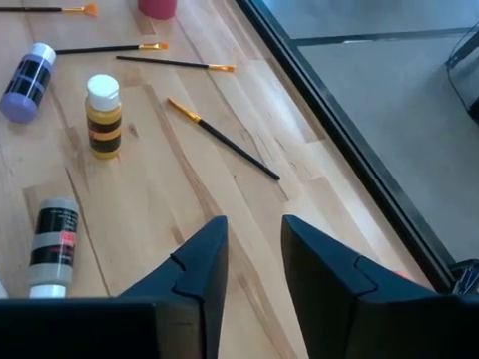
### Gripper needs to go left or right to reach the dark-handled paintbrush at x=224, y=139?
Left.

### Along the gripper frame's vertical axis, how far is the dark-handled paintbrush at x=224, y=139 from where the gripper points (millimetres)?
Down 47 millimetres.

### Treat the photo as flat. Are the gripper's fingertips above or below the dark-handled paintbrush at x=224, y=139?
Below.

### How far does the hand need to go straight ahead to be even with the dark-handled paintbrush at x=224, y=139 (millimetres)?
318 millimetres.

